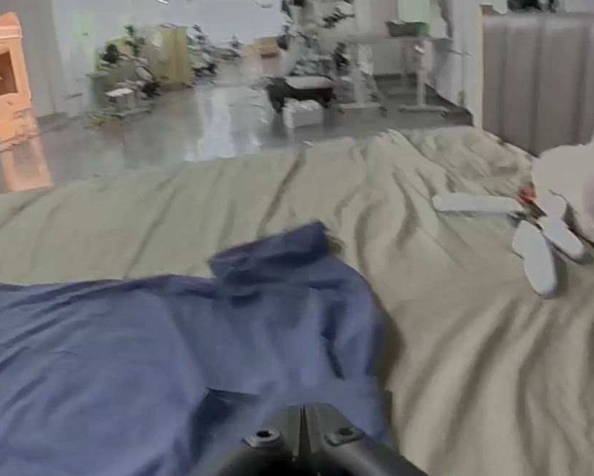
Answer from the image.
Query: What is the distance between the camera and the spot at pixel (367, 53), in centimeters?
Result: 483.7 cm
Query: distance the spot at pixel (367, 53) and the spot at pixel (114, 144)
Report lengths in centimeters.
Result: 325.8 cm
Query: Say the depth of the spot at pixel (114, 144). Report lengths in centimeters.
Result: 419.4 cm
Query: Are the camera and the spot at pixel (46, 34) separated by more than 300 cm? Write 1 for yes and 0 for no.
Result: 1
